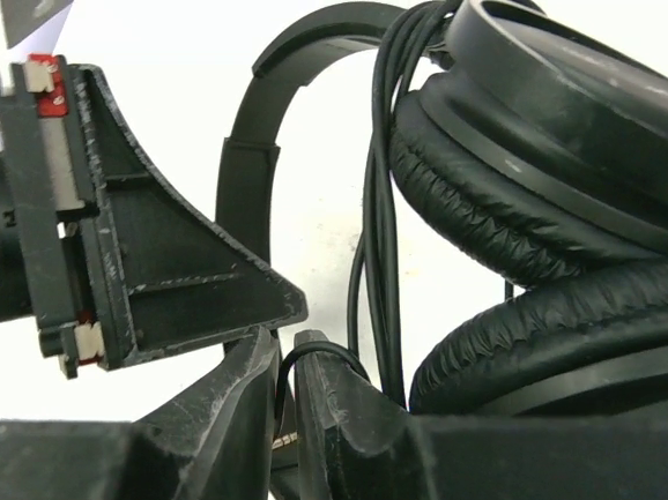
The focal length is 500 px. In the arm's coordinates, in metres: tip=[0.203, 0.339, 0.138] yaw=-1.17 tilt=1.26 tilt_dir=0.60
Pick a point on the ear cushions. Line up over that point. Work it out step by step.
Ear cushions: at (594, 312)
Spot straight below the gripper: (426, 383)
Gap right in the picture ≈ 0.079 m
Gap up in the picture ≈ -0.010 m (measured parallel to the ground, though from here the point appears above the landing spot)
Picture right, in the arm's axes = (cos(yaw), sin(yaw)) = (cos(-1.17), sin(-1.17)) = (0.390, -0.921)
Picture up, in the arm's axes = (-sin(yaw), cos(yaw)) = (0.921, 0.390)
Move = gap right × picture right + gap up × picture up = 0.079 × (0.390, -0.921) + (-0.010) × (0.921, 0.390) = (0.022, -0.077) m
Target = tip + move = (0.203, 0.339) + (0.022, -0.077) = (0.225, 0.262) m
Distance to move = √(0.022² + (-0.077)²) = 0.080 m
Lined up before the move (within 0.02 m)? 0.080 ≥ 0.02, so no
